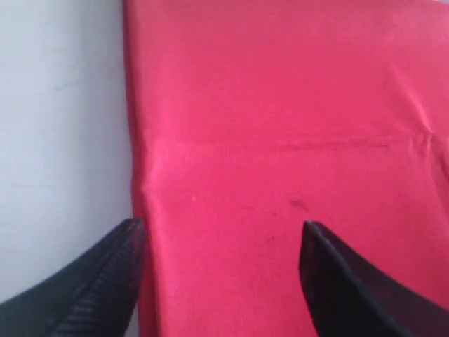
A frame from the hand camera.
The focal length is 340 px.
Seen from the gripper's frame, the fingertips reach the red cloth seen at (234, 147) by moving one centimetre to the right, zero centimetres up and nine centimetres forward.
